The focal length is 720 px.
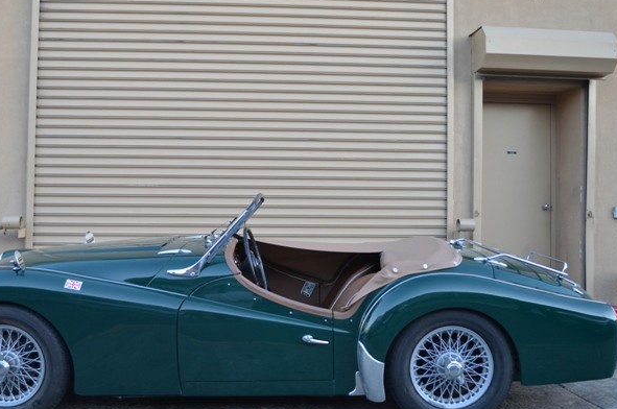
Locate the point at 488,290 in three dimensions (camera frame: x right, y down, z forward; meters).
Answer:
(1.02, 0.49, 4.21)

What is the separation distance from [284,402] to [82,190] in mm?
3761

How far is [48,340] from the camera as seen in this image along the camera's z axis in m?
4.02

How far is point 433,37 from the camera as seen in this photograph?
25.8 feet

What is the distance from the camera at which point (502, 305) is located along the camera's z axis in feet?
13.7

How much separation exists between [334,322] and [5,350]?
6.16 ft

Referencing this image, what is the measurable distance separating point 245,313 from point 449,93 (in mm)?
4500

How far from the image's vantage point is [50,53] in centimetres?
736

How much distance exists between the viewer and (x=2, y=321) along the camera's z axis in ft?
13.2

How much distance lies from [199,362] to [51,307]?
0.90 m

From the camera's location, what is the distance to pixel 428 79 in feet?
25.7

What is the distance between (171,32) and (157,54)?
28 centimetres

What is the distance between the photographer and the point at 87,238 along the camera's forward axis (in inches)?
203

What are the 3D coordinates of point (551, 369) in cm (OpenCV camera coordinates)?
(139, 94, 423)

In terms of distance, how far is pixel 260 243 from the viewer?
526 cm

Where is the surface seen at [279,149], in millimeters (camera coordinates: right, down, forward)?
(-309, -577, 7621)

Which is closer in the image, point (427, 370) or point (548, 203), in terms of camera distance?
point (427, 370)

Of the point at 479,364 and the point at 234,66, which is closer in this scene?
the point at 479,364

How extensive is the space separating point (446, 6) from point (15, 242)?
204 inches

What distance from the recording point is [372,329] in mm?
4120

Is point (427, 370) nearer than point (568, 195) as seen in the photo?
Yes
